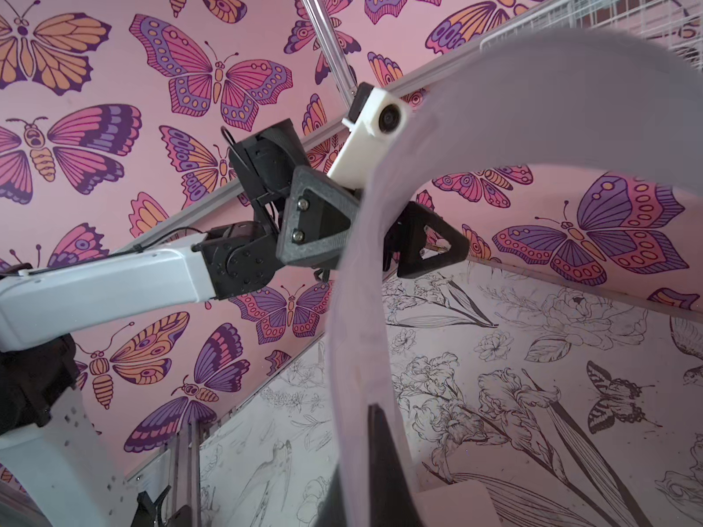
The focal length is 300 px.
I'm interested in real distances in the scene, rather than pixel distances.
The vector from pixel (x=549, y=458) to pixel (x=462, y=391) has a length of 136 mm.
The camera is separated from pixel (x=528, y=315) by 505 mm.
The depth at pixel (x=429, y=383) is 502 mm.
Between pixel (x=462, y=391) and pixel (x=140, y=256), the one that lies farther from the camera is pixel (x=462, y=391).
In terms of distance to the camera, between pixel (x=561, y=325) and pixel (x=549, y=458) the larger belongs to pixel (x=561, y=325).
